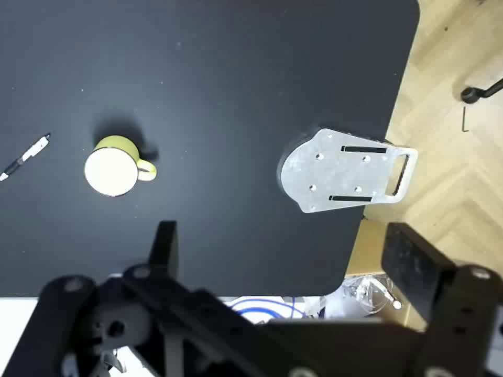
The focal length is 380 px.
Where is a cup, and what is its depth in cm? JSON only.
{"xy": [115, 169], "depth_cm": 67.8}
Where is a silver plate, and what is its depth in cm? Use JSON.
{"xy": [338, 168], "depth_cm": 79.4}
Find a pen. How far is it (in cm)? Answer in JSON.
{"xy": [42, 142], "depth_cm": 73.4}
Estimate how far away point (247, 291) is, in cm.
94.6
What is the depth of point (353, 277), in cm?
144.1
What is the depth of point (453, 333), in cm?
8.4
